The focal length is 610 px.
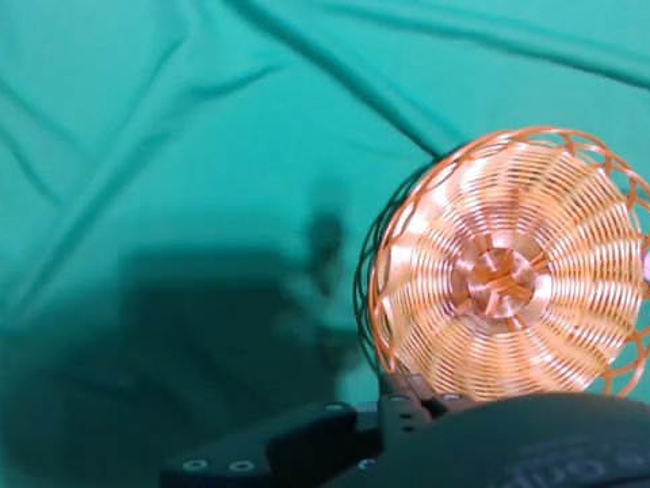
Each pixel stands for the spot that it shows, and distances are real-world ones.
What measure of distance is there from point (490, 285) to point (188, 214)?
0.721ft

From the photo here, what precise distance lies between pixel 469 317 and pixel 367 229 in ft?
0.325

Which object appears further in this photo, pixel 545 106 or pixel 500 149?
pixel 545 106

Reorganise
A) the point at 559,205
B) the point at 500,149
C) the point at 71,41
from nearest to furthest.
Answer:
the point at 71,41
the point at 500,149
the point at 559,205

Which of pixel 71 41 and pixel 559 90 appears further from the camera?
pixel 559 90

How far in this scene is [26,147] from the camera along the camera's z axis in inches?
14.31

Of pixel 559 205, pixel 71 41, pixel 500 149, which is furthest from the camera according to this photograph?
pixel 559 205

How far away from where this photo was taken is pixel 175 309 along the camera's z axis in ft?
1.320

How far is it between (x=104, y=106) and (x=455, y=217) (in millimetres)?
241

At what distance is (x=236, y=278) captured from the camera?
0.409 meters

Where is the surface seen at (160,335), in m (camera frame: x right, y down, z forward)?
(-0.109, 0.061, 0.403)

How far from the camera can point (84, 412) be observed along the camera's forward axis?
39.9cm

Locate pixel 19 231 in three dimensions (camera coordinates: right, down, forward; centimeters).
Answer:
(-18.7, -0.8, 37.0)

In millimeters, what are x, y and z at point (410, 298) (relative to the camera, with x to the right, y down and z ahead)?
(59, 38, 424)

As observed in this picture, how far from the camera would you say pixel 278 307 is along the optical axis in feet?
1.379

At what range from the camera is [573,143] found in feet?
1.357

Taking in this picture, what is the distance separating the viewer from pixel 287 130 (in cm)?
40.1

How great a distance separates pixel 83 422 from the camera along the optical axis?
0.400 m

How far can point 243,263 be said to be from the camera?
40.9cm

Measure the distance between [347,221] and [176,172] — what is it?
119 millimetres

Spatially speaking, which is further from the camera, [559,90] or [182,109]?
[559,90]

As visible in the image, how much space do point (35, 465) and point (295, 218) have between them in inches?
9.28

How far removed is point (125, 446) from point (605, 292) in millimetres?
356
